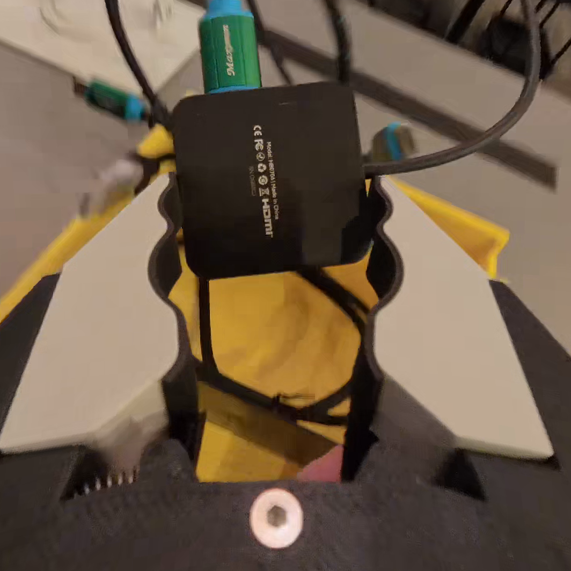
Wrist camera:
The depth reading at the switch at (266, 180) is 13.5 cm.
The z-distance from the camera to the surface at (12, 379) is 7.1 cm.
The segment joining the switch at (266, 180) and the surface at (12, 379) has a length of 8.9 cm.
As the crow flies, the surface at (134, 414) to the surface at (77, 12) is 46.9 cm.
